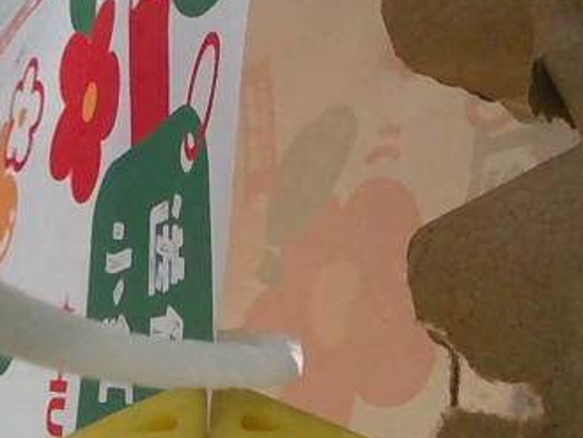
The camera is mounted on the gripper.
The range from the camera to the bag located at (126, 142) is 12.6 cm.
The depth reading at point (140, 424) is 8.0 cm.
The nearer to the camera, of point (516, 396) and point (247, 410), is point (247, 410).
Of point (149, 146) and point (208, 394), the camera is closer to point (208, 394).
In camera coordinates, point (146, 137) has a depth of 12.1 cm.
